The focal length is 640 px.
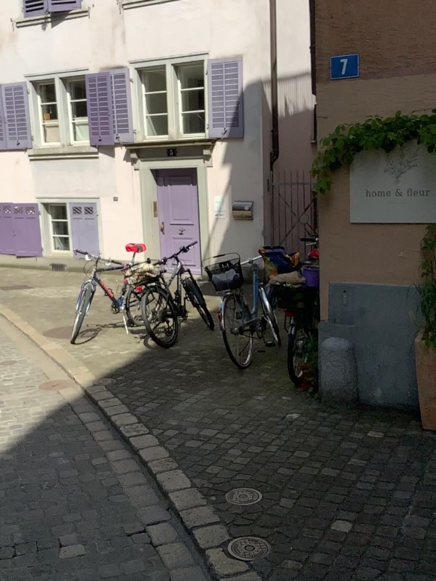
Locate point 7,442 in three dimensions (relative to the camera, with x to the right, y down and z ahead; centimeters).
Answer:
(-139, 100, 428)

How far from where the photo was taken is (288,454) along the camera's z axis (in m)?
3.85

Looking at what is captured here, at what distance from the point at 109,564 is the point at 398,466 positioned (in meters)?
1.72

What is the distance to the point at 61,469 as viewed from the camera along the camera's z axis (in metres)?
3.84

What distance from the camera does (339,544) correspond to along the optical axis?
112 inches

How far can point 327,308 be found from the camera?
4.85 m

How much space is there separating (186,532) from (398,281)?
240cm

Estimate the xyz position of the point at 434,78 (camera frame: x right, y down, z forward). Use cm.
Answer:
(144, -141, 418)

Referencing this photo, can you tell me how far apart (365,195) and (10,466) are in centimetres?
295

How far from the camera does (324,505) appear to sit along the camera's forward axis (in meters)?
3.20

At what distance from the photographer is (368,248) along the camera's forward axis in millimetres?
4612

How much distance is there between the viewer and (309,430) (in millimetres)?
4264

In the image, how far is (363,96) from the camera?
4381 mm

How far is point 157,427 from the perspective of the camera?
4402 mm

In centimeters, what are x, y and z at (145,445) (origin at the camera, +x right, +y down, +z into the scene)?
(-46, 98, 412)
